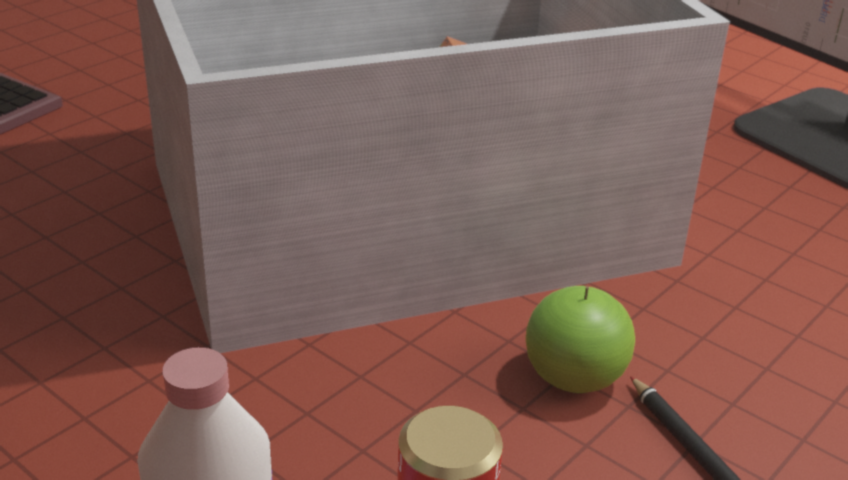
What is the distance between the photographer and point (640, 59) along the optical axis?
2.590 feet

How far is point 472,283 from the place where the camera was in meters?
0.850

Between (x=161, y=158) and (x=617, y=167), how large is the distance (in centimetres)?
40.6

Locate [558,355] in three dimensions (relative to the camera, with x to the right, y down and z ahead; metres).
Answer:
(0.093, 0.079, 0.741)

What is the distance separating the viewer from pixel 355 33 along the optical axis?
3.345 feet

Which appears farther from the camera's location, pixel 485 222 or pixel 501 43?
pixel 485 222

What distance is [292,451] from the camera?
720 millimetres

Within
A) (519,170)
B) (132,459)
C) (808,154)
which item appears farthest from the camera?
(808,154)

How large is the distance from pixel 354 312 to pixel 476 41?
1.202 ft

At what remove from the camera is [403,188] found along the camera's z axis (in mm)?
779

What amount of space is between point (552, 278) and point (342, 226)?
0.195m

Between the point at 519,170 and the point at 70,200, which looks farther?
the point at 70,200

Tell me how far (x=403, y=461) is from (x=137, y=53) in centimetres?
84.5

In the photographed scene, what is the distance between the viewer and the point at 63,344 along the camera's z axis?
805 millimetres

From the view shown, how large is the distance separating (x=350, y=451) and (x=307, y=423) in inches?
1.60

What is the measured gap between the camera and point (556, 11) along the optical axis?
3.412ft

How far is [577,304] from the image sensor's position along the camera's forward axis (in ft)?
2.457

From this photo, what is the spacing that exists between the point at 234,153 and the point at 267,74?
0.059 m

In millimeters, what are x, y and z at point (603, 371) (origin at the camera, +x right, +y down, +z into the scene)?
(124, 91, 742)

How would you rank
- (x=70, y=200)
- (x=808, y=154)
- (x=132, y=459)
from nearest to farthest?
(x=132, y=459), (x=70, y=200), (x=808, y=154)

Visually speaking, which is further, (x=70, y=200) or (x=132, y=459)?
(x=70, y=200)

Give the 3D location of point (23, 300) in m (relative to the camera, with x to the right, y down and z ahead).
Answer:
(-0.316, 0.048, 0.849)

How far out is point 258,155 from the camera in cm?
72.5
